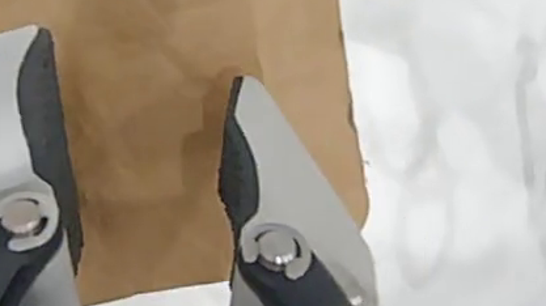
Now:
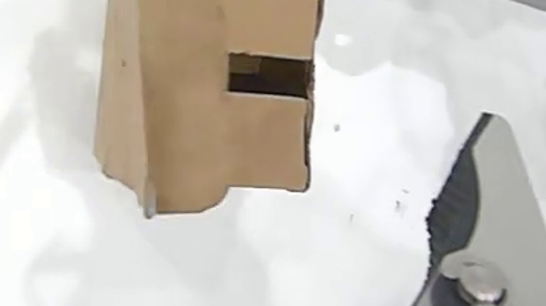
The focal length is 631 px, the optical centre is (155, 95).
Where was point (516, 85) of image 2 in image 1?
[485, 52]
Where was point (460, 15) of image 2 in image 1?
out of view
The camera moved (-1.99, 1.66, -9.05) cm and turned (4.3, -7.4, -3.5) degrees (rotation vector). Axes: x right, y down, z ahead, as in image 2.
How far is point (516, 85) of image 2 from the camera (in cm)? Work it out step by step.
In image 1: (485, 52)
Lens distortion: too large to triangulate
Depth by eye: about 34.5 cm
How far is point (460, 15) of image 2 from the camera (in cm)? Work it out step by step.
In image 1: out of view, so can't triangulate
Depth by eye: about 33.9 cm
